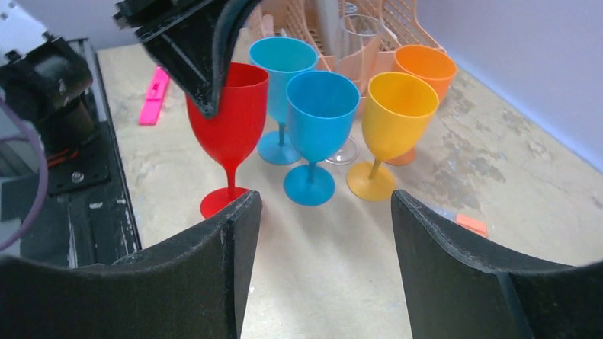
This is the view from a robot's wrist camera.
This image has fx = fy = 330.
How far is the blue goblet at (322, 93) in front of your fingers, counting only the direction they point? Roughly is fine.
24 centimetres
